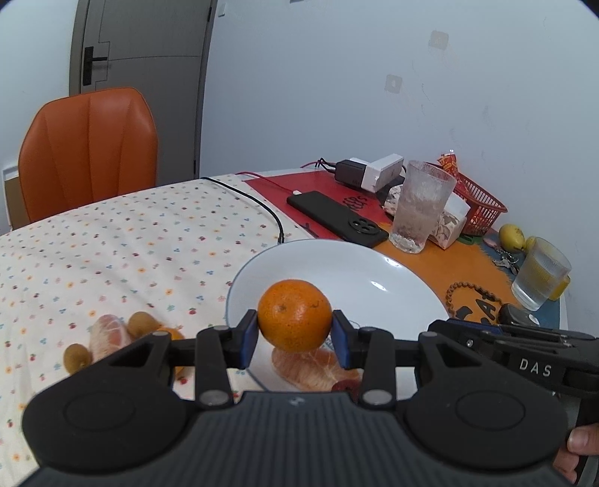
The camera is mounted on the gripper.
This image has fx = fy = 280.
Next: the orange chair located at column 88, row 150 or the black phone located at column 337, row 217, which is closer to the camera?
the black phone
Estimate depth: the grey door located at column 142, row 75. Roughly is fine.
123 cm
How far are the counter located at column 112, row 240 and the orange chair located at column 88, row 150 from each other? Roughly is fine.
63 cm
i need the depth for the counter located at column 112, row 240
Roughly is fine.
30 cm
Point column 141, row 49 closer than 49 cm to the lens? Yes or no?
no
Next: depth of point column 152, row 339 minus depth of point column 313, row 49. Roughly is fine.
-75 cm
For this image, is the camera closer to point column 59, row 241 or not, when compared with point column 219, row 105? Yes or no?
yes
